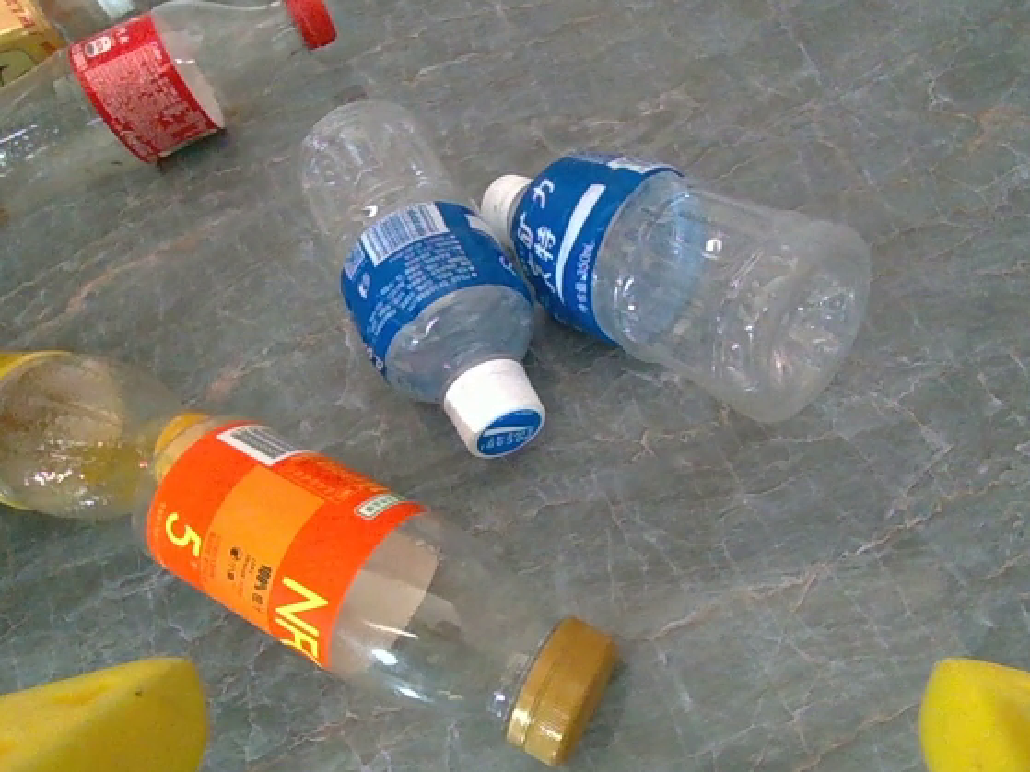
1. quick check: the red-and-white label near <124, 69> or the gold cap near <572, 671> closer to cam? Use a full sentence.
Comparing the red-and-white label near <124, 69> with the gold cap near <572, 671>, the nearer to the camera is the gold cap.
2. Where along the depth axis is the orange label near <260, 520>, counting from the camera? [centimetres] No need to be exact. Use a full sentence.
The distance from the camera to the orange label near <260, 520> is 22 centimetres.
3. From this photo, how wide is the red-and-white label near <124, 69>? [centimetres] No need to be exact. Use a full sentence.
To grasp the red-and-white label near <124, 69>, the gripper must open about 4 centimetres.
